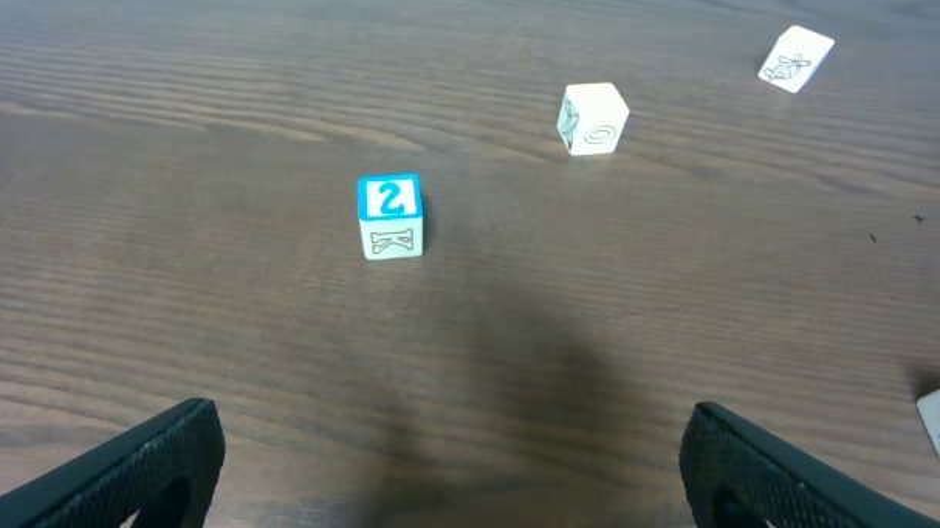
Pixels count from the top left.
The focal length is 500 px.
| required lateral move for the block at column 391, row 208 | left |
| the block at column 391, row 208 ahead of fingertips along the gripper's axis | 149 millimeters |
